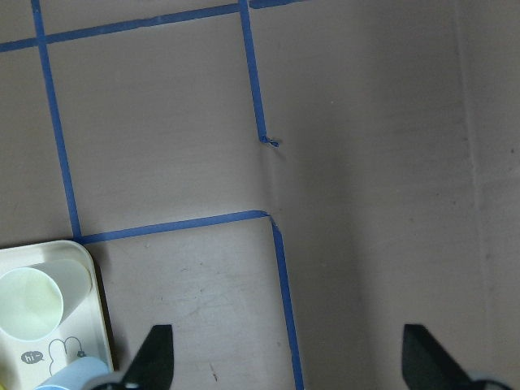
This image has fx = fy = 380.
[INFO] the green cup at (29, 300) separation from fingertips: 41.0 centimeters
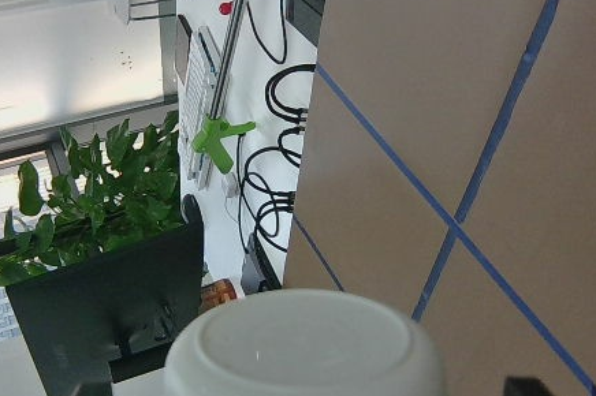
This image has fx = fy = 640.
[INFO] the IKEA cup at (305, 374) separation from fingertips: 4.1 centimeters
